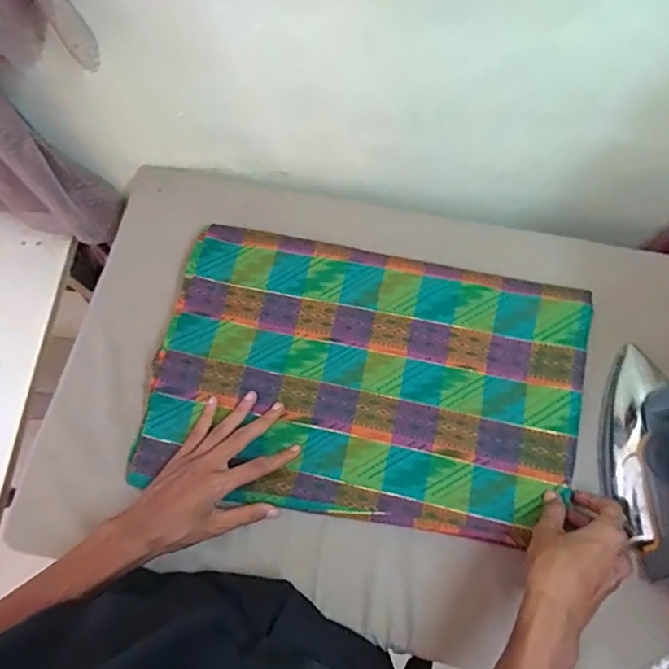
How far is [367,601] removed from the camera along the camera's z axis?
0.51 meters

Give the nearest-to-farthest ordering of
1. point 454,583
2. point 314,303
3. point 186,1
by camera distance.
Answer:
1. point 186,1
2. point 454,583
3. point 314,303

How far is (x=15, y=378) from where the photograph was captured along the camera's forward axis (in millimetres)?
739

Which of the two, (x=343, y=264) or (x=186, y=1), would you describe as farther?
(x=343, y=264)

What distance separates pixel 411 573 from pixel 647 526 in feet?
0.74

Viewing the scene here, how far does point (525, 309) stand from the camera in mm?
565

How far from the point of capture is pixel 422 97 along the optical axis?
52.6 cm

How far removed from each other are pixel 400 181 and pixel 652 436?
0.39 meters

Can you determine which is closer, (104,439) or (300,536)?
(300,536)

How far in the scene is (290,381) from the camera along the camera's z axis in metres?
0.56

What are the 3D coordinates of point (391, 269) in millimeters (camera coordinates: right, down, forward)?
(64, -73, 586)

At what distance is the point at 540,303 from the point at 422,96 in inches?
9.84

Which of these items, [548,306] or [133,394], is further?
[133,394]

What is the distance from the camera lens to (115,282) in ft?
2.09

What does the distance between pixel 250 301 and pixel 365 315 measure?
0.433 ft

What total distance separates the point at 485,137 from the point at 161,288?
1.382 feet

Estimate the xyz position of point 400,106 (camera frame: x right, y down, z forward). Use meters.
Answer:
(0.070, -0.240, 0.545)

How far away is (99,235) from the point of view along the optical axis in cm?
72.9

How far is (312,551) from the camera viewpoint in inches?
20.53

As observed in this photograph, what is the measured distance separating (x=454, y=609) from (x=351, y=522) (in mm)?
127

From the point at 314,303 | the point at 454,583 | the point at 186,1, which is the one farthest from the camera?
the point at 314,303

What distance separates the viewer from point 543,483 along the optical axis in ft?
1.67

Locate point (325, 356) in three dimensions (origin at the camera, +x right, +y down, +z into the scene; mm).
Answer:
(-9, 24, 573)
